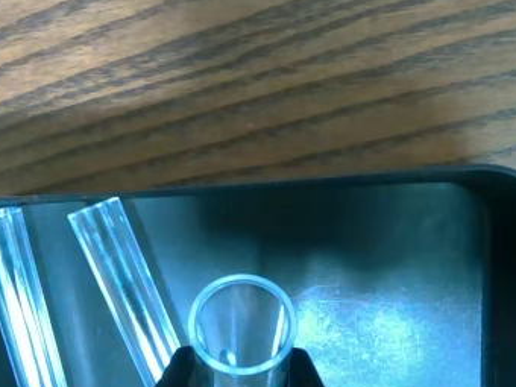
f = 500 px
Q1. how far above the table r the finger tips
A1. approx. 6 cm

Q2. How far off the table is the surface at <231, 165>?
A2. approx. 0 cm

